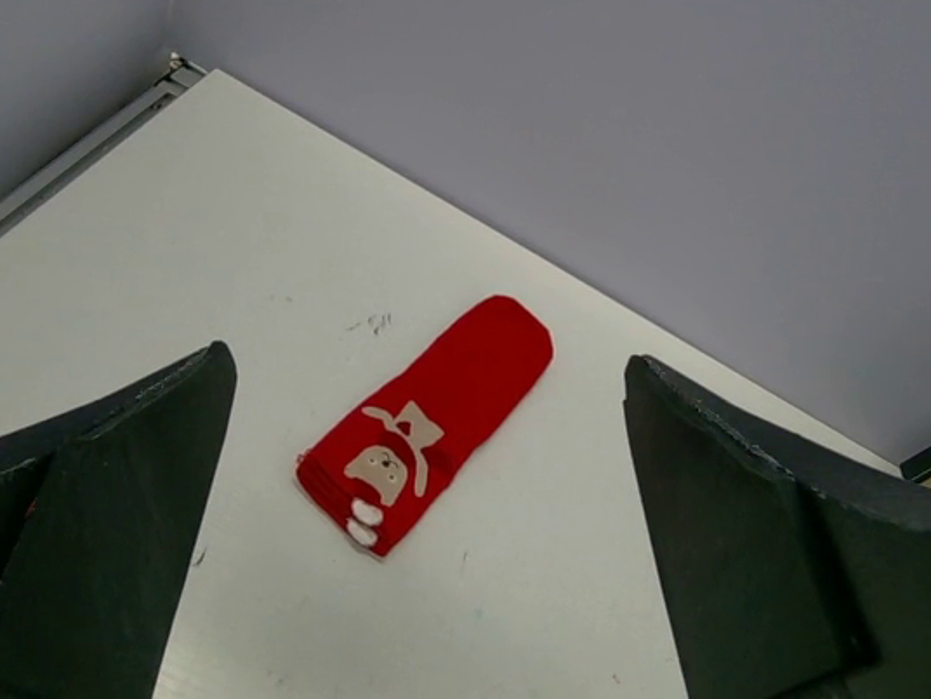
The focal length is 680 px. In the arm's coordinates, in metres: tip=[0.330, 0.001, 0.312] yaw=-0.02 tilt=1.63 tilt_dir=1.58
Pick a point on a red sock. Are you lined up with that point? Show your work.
Red sock: pixel (396, 451)
Where the gripper would land if lowered straight down: (190, 675)
Gap right in the image: about 0.098 m
Gap up in the image: about 0.148 m
Image right, in the arm's axes = (cos(yaw), sin(yaw)) = (cos(-0.02), sin(-0.02)) = (1.000, -0.020)
Image up, in the arm's axes = (-sin(yaw), cos(yaw)) = (0.020, 1.000)
Move = gap right * image right + gap up * image up = 0.098 * (1.000, -0.020) + 0.148 * (0.020, 1.000) = (0.101, 0.146) m
Target = tip + move = (0.330, 0.001) + (0.101, 0.146) = (0.431, 0.147) m
Length of the move = sqrt(0.101^2 + 0.146^2) = 0.178 m
Lined up (within 0.02 m)? 0.178 >= 0.02, so no
